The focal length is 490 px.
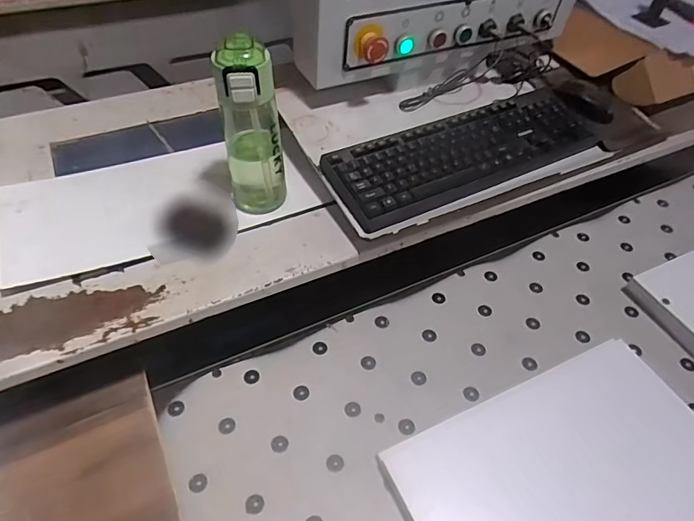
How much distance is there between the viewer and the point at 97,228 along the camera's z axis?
63.7 centimetres

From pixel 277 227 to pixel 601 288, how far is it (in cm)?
51.6

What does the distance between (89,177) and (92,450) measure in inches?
14.78

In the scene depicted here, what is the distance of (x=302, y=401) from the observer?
0.627 meters

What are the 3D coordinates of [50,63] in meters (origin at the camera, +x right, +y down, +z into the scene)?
(-0.624, -0.414, 1.023)

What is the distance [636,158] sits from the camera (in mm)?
797

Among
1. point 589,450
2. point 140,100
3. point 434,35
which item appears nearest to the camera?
point 589,450

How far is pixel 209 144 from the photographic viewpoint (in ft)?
2.513

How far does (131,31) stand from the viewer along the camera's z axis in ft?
3.451

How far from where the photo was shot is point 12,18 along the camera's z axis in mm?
932

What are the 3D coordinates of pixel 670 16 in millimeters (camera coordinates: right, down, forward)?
(615, -464, 927)

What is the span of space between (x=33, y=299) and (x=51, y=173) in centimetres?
22.7

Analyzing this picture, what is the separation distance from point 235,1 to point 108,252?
69.3 cm

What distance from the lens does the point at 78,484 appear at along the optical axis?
0.549 m

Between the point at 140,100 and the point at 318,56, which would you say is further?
the point at 140,100

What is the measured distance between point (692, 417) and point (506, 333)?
0.778 ft

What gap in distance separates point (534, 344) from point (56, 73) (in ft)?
3.573

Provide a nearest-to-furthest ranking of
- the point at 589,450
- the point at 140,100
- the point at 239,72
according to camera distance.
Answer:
the point at 239,72 < the point at 589,450 < the point at 140,100

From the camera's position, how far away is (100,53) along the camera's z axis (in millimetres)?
1056

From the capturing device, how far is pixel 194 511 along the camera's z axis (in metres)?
0.538

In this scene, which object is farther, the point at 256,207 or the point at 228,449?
the point at 256,207

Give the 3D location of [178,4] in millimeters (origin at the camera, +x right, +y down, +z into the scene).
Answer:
(-358, -543, 1035)

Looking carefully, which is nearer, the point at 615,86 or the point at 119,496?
the point at 119,496
